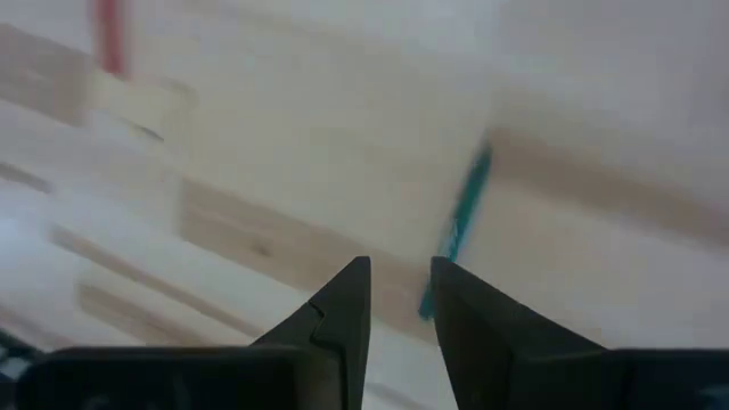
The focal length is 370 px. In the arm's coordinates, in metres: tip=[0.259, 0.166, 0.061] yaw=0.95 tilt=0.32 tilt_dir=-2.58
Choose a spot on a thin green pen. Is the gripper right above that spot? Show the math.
Thin green pen: at (458, 229)
Spot straight below the gripper: (434, 210)
Error right in the image ≈ 0.012 m
Error up in the image ≈ -0.008 m
Image right, in the arm's axes = (cos(yaw), sin(yaw)) = (cos(0.95), sin(0.95)) = (0.582, 0.813)
Image up, in the arm's axes = (-sin(yaw), cos(yaw)) = (-0.813, 0.582)
Move = error right × image right + error up × image up = 0.012 × (0.582, 0.813) + (-0.008) × (-0.813, 0.582) = (0.013, 0.005) m
Target = tip + move = (0.259, 0.166) + (0.013, 0.005) = (0.272, 0.171) m
Length of the move = √(0.013² + 0.005²) = 0.014 m
Lined up (within 0.02 m)? 0.014 < 0.02, so yes
